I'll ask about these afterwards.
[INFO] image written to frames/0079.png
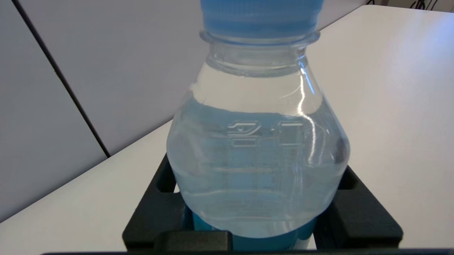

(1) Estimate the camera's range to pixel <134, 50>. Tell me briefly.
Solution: 24.4 cm.
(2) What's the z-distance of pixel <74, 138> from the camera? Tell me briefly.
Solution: 23.5 cm or so.
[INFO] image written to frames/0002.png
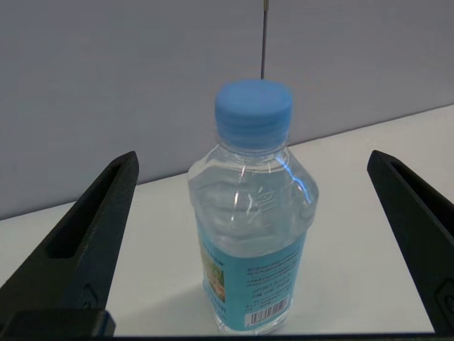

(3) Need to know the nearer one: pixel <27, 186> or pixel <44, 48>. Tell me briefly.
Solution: Pixel <44, 48>.
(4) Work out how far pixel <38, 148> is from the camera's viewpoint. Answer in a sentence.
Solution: The depth is 29.4 cm.
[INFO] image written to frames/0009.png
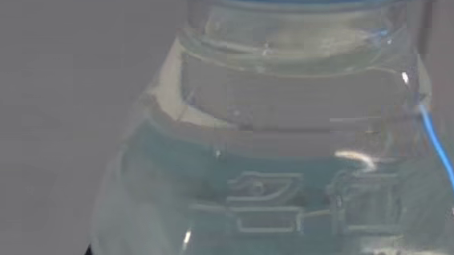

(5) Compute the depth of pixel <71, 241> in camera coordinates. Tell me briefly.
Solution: 29.7 cm from the camera.
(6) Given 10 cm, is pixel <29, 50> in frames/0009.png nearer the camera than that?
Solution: nope
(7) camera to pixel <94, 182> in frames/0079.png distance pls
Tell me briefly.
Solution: Somewhere near 24.8 cm.
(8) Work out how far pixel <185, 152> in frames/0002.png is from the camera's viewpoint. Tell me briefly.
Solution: 35.9 cm from the camera.
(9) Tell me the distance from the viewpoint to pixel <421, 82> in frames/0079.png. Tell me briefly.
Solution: 35.9 cm from the camera.
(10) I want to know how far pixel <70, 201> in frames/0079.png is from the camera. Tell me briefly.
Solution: 23.2 cm, roughly.
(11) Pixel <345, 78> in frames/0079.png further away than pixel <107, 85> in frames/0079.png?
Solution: yep
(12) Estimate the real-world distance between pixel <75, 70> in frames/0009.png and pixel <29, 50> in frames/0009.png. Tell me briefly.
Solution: 2.2 cm
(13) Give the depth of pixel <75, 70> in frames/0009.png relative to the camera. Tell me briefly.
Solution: About 25.2 cm from the camera.
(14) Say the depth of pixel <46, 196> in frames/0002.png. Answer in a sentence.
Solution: It's about 32.8 cm away.
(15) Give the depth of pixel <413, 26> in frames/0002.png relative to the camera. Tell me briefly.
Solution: Estimated at 37.1 cm.
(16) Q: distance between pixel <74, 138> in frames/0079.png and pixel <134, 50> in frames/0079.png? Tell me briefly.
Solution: 11.1 cm
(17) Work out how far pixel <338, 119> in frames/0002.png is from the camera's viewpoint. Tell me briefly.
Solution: 42.2 cm from the camera.
